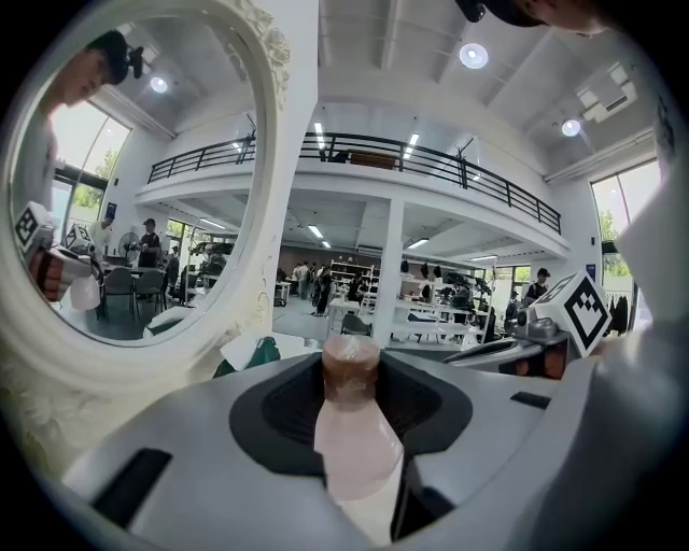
Depth ordering question: point (360,400) in front of point (421,165) relative to the camera?
[1] No [2] Yes
[2] Yes

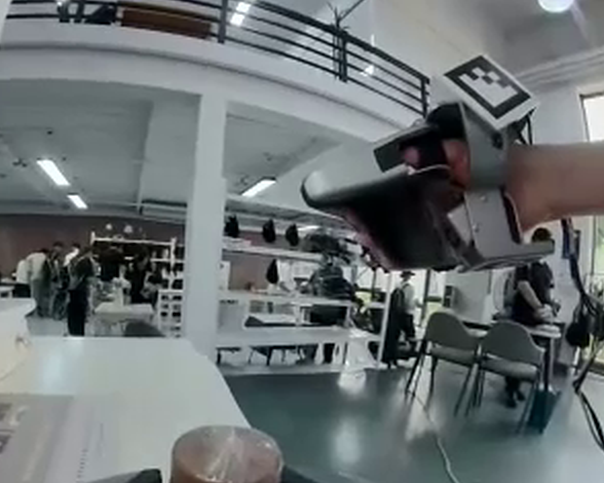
Depth ordering question: point (218,157) in front of point (381,329) relative to the camera?
[1] Yes [2] No
[1] Yes

